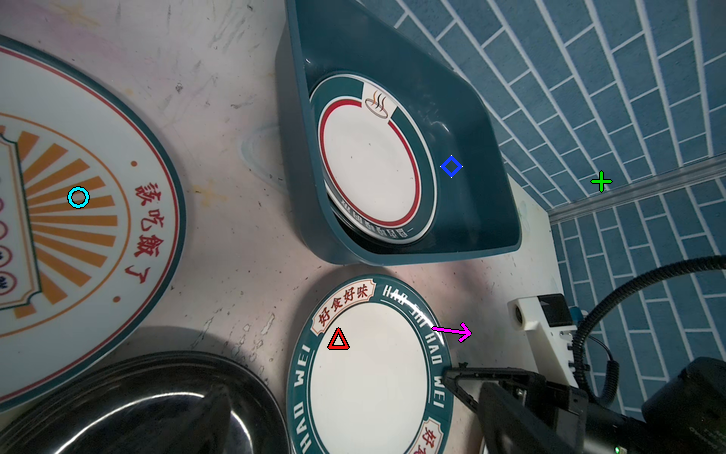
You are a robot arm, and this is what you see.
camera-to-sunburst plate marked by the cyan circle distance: 0.153m.
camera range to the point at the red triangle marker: 0.225m.
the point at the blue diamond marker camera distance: 0.435m.
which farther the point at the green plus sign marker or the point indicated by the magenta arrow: The point at the green plus sign marker.
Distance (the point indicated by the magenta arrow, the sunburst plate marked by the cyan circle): 0.417m.
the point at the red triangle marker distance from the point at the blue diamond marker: 0.344m.
